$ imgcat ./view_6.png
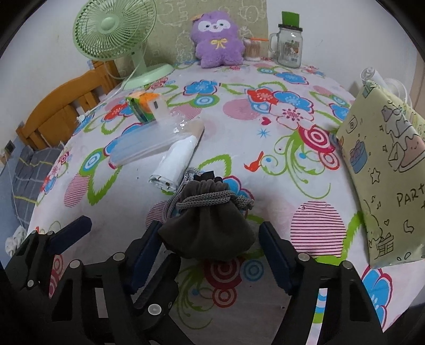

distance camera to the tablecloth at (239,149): 6.9 inches
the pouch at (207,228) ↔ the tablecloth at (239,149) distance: 4.2 inches
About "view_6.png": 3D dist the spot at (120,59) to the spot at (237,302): 28.5 inches
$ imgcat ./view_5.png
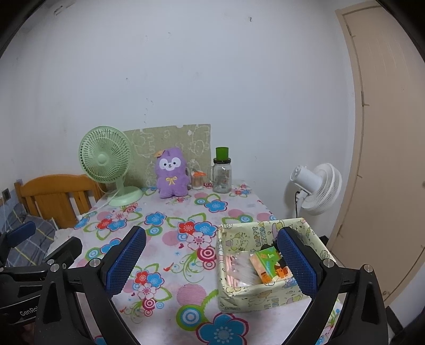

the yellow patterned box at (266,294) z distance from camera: 7.3 inches
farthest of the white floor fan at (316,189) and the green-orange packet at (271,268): The white floor fan
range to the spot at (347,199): 36.9 inches
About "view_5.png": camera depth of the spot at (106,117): 24.4 inches
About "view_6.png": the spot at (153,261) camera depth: 3.4 inches
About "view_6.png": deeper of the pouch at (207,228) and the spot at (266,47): The spot at (266,47)
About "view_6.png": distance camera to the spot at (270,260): 3.5 inches
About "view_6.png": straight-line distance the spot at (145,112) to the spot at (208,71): 10.5 inches
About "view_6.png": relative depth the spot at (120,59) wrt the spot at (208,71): 2.2 inches
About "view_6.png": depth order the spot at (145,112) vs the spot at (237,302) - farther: The spot at (145,112)
